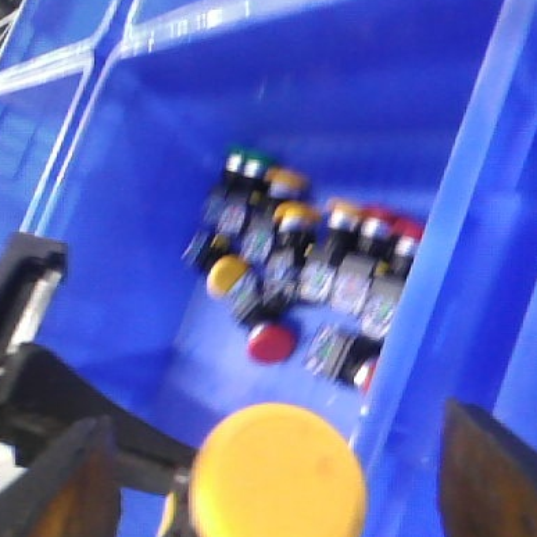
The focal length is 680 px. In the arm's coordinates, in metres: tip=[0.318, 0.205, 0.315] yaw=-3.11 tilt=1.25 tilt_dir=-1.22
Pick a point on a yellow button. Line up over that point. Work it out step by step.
Yellow button: at (278, 487)
Where the gripper would land: (277, 460)
Error right in the picture ≈ -0.001 m
Error up in the picture ≈ -0.004 m
Picture right, in the arm's axes = (cos(yaw), sin(yaw)) = (cos(-3.11), sin(-3.11)) = (-1.000, -0.032)
Picture up, in the arm's axes = (-sin(yaw), cos(yaw)) = (0.032, -1.000)
Move = error right * picture right + error up * picture up = -0.001 * (-1.000, -0.032) + (-0.004) * (0.032, -1.000) = (0.001, 0.004) m
Target = tip + move = (0.318, 0.205) + (0.001, 0.004) = (0.319, 0.209) m
Length of the move = sqrt(0.001^2 + 0.004^2) = 0.004 m
Lined up before the move (within 0.02 m)? 0.004 < 0.02, so yes
